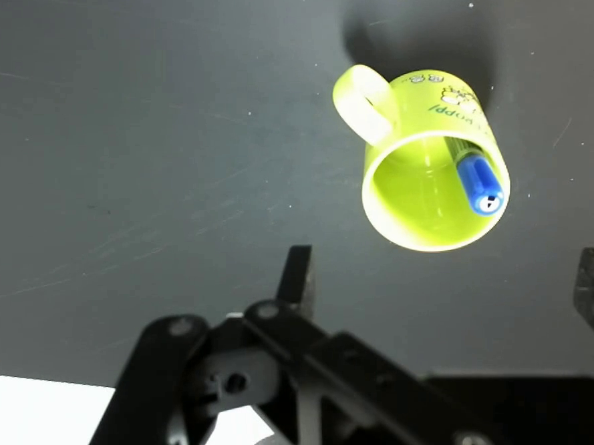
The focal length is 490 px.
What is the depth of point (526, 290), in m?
0.467
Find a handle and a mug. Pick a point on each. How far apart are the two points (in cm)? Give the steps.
Handle: pixel (361, 89), depth: about 28.8 cm
Mug: pixel (415, 112), depth: about 28.8 cm
Difference in the image plane: about 3.4 cm
Depth difference = 28.8 - 28.8 = 0.0 cm
Straight-line distance = sqrt(difference in the image plane^2 + depth difference^2) = sqrt(3.4^2 + 0.0^2) = 3.4 cm
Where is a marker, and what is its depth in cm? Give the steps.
Location: (477, 175)
Edges: (460, 179), (491, 167)
Apparent size = sqrt((491 - 460)^2 + (179 - 167)^2) = 33 px
Real size: about 1.7 cm
Distance from the camera = focal length * real size / apparent size = 490 * 1.7 / 33 = 25.2 cm
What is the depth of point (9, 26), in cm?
33.3
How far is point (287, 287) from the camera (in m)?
0.128
